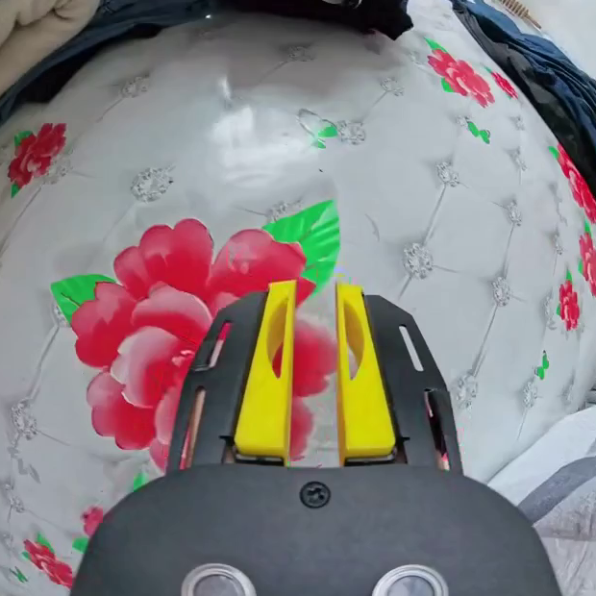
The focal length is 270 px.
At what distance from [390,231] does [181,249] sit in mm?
177

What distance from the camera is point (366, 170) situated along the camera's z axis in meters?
0.233

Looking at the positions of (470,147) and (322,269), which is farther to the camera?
(470,147)

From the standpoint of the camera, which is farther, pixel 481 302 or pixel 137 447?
pixel 481 302

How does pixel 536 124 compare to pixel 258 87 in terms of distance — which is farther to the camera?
pixel 536 124

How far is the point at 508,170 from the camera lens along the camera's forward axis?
0.282 m

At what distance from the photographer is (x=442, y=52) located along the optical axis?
0.307m

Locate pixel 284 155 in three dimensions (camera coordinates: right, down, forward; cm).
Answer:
(-1.4, -12.7, 22.1)

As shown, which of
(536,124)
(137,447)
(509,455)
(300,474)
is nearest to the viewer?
(300,474)

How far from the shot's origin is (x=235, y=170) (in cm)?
21.1

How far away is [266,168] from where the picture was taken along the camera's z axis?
216 millimetres

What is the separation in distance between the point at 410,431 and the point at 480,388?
23.0cm

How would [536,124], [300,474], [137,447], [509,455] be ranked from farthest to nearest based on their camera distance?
1. [536,124]
2. [509,455]
3. [137,447]
4. [300,474]

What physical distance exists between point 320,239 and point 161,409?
0.590 ft

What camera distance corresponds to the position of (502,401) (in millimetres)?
230

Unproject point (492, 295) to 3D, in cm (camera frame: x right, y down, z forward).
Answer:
(20.8, 0.0, 24.2)

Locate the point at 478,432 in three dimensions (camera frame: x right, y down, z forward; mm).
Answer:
(181, 141, 219)

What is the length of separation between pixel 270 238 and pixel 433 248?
15.2cm

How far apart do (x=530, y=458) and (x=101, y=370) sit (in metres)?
0.473

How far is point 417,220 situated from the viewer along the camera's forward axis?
0.769ft

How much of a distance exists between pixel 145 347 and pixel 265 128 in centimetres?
21.4

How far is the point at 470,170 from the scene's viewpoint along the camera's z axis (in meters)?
0.262

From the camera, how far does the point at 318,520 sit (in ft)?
0.143
